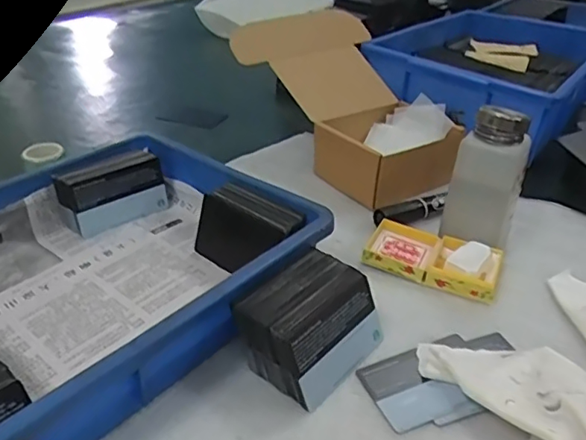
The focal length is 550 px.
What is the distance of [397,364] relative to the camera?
37.0 centimetres

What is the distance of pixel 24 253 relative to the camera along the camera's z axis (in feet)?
1.531

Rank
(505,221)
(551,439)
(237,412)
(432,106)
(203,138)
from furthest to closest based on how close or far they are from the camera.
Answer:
1. (203,138)
2. (432,106)
3. (505,221)
4. (237,412)
5. (551,439)

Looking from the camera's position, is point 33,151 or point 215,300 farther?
point 33,151

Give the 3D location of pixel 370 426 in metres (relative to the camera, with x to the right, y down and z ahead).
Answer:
(0.047, 0.126, 0.332)

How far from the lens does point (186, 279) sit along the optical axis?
43.6 cm

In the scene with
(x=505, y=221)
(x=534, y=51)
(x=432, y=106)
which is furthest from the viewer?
(x=534, y=51)

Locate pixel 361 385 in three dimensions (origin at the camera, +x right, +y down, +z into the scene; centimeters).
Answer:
(4.5, 10.8, 35.7)

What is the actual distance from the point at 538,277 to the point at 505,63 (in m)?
0.444

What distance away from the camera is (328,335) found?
352 millimetres

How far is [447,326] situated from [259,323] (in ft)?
0.496

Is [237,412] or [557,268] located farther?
[557,268]

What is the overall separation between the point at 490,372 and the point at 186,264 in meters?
0.246

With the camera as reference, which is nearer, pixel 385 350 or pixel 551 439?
pixel 551 439

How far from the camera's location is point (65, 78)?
73.09 inches

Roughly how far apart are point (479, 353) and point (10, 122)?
1513 mm

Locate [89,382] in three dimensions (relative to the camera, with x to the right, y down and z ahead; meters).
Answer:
(-0.107, 0.085, 0.286)

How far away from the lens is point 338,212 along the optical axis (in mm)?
543

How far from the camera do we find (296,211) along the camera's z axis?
42.7 cm

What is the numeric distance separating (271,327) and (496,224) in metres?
0.236

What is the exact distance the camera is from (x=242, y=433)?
32.6 centimetres

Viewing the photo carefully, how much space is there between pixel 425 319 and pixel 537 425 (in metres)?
0.114

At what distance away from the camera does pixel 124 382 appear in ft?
1.017
